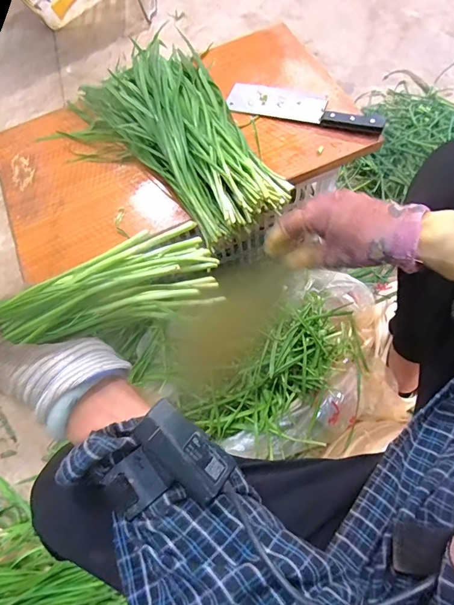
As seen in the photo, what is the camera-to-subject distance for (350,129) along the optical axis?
1.986 ft

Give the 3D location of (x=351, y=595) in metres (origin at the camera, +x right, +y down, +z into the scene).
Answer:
(0.080, 0.187, 0.235)

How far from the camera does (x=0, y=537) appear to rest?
0.683 metres

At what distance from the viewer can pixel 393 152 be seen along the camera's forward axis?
2.847 feet

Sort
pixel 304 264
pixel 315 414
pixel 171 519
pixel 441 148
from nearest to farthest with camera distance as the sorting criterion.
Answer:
1. pixel 171 519
2. pixel 304 264
3. pixel 441 148
4. pixel 315 414

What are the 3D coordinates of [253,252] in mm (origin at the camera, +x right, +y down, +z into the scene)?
(58, -111, 813)

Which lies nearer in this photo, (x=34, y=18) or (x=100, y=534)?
(x=100, y=534)

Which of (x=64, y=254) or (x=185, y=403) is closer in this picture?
(x=64, y=254)

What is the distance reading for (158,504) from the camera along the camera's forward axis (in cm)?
25.0

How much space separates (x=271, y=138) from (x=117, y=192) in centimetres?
27.5

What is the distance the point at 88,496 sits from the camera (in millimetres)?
286

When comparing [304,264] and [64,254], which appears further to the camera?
[64,254]

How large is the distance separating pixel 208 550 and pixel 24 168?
66.6 centimetres

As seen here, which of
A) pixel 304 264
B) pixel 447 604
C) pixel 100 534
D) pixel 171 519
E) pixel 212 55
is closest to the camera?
pixel 447 604

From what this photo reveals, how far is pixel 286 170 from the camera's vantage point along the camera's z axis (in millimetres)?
591

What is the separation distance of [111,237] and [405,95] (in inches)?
37.70

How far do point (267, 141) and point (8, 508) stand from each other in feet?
2.718

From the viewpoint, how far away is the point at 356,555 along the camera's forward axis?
29.3cm

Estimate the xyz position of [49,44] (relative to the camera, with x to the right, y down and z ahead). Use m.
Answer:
(-0.600, -0.875, 1.244)

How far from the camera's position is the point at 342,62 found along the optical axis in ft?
3.812

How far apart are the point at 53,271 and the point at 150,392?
0.288 meters

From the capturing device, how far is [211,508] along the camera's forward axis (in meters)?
0.255

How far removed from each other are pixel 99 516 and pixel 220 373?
0.434 m
